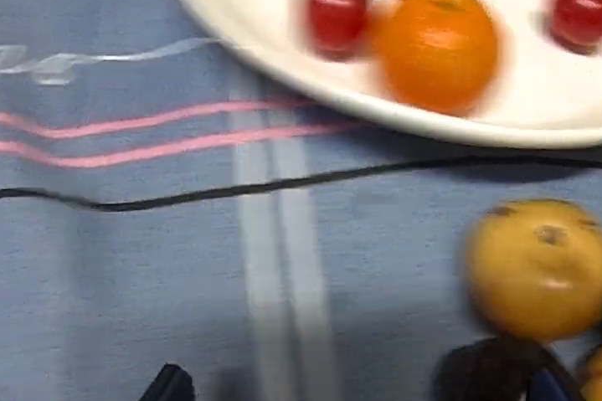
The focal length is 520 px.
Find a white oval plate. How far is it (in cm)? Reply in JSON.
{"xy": [551, 95], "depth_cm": 19.4}
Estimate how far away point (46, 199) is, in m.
0.16
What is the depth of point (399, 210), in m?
0.17
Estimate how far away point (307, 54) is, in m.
0.19
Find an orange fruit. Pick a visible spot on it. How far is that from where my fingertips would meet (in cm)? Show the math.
Where the fingertips would meet: at (357, 366), depth ~ 13.1 cm
Orange fruit: at (434, 47), depth ~ 15.1 cm
Ahead = object depth - fingertip depth = 15.1 - 13.1 = 2.0 cm
Right of the fingertips ~ 2.4 cm
Down from the fingertips ~ -9.2 cm
Straight-line distance = sqrt(ahead**2 + right**2 + down**2) = sqrt(2.0**2 + 2.4**2 + (-9.2)**2) = 9.7 cm
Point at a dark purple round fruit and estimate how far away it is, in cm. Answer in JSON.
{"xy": [481, 383], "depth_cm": 12.7}
